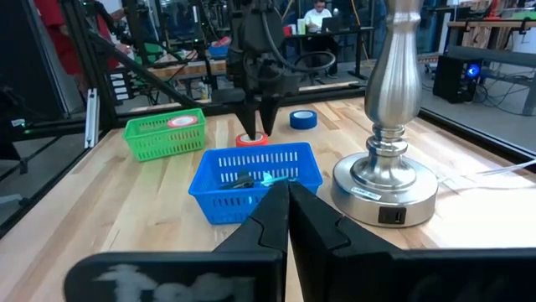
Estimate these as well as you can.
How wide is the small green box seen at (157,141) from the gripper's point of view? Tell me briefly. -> 137mm
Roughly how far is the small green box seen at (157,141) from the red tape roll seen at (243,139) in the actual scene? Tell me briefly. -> About 160mm.
